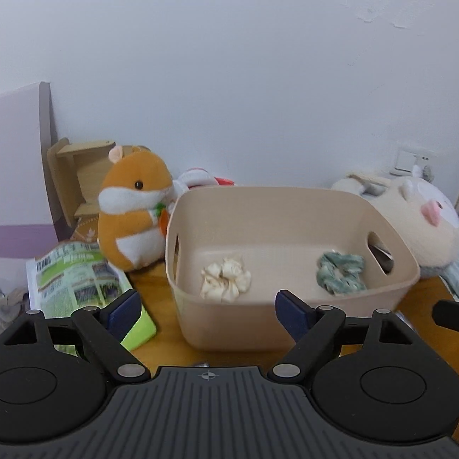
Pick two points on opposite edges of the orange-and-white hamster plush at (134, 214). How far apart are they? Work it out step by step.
Actual span ≈ 16.4 cm
Edges: (116, 267), (155, 154)
Span in pixels = √((155 - 116)² + (267 - 154)²) = 120 px
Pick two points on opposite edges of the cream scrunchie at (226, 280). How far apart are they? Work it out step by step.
Actual span ≈ 6.6 cm
Edges: (203, 278), (250, 280)
Span in pixels = √((250 - 203)² + (280 - 278)²) = 47 px
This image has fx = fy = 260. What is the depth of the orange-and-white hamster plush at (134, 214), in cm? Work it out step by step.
Distance = focal length × actual span / span in pixels = 260 × 16.4 / 120 = 35.5 cm
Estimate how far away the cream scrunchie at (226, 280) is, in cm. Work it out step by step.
Distance = focal length × actual span / span in pixels = 260 × 6.6 / 47 = 36.5 cm
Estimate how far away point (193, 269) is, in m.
0.399
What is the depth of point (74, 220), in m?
0.515
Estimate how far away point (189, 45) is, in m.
0.394
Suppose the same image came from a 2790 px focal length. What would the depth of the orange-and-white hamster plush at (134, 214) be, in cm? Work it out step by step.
Distance = focal length × actual span / span in pixels = 2790 × 16.4 / 120 = 381.3 cm
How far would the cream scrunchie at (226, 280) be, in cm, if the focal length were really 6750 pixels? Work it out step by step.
Distance = focal length × actual span / span in pixels = 6750 × 6.6 / 47 = 947.9 cm
